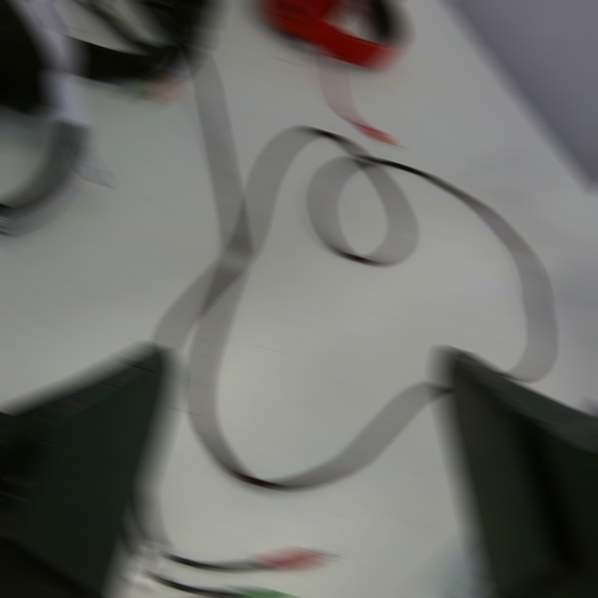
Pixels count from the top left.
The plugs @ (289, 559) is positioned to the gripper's left.
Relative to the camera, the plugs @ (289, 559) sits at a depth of 12 inches.
